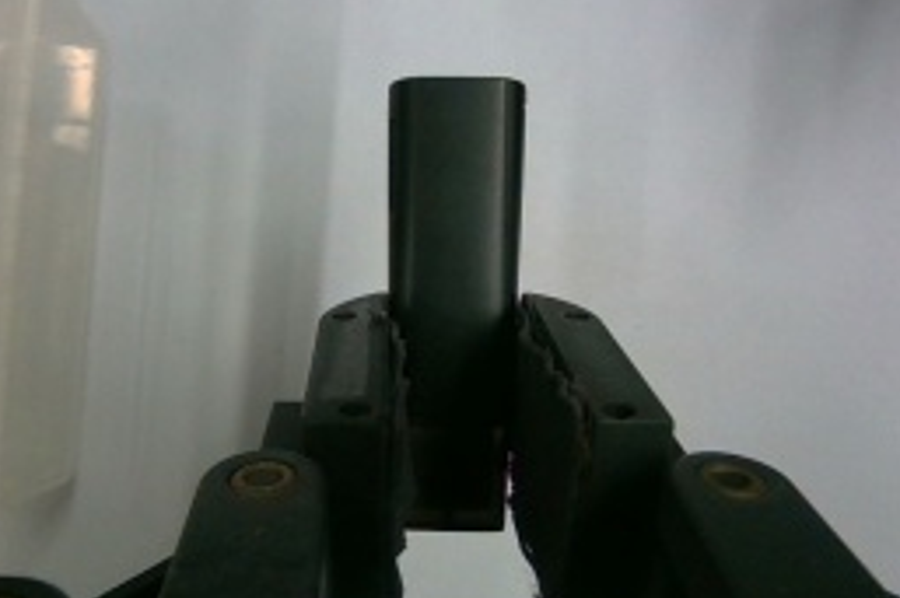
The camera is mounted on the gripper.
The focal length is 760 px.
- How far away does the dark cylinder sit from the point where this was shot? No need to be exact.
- Approximately 3 inches
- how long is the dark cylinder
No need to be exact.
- Approximately 2 inches
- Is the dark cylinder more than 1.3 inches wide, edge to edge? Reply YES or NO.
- NO
